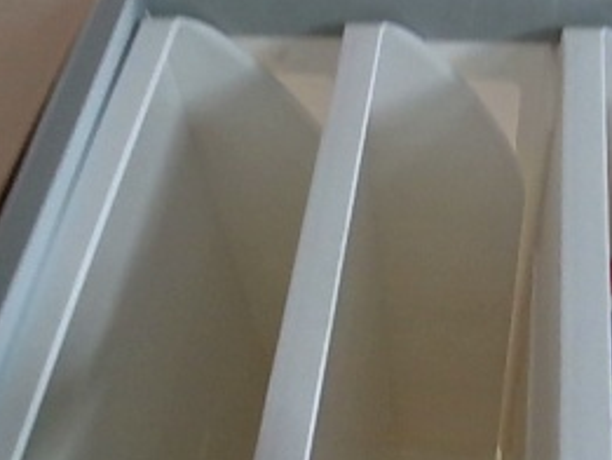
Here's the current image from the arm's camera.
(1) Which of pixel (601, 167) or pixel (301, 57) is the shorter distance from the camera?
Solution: Pixel (601, 167)
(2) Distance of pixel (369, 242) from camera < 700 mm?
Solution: Yep
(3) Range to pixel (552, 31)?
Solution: About 277 mm
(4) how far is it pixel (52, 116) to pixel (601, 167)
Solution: About 153 mm
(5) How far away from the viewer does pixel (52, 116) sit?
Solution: About 264 mm
